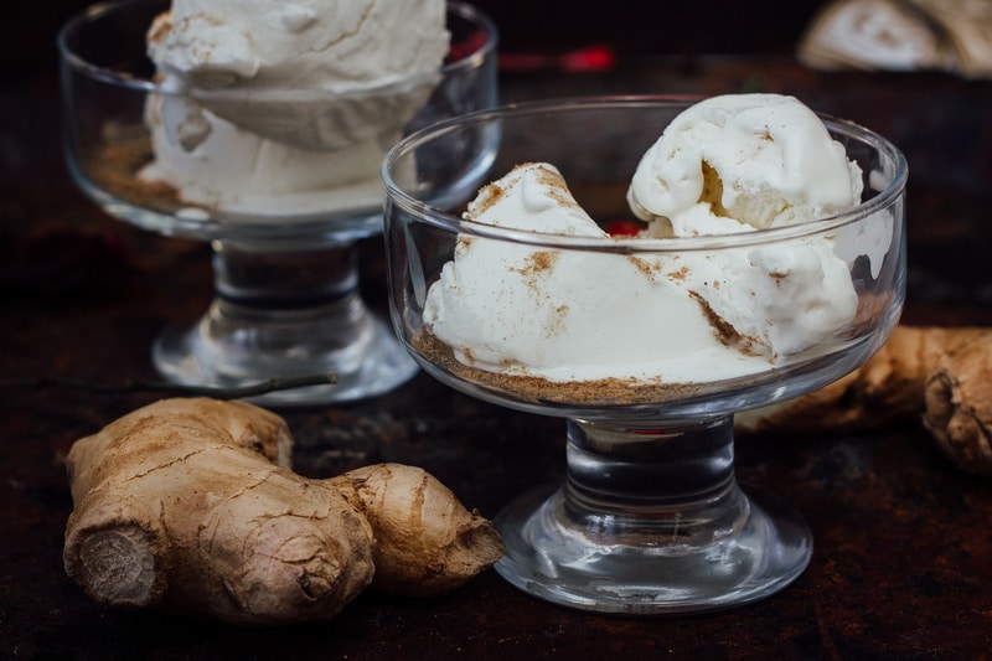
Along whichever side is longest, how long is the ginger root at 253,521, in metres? Roughly 0.083m.
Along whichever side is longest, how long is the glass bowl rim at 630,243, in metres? Roughly 0.101m.
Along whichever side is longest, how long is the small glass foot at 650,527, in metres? Roughly 0.065m.
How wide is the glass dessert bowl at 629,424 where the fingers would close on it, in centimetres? Roughly 11.3cm.
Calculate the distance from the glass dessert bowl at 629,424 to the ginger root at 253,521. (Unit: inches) Roughly 3.0in.
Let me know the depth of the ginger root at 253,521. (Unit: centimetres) Roughly 41.5cm.
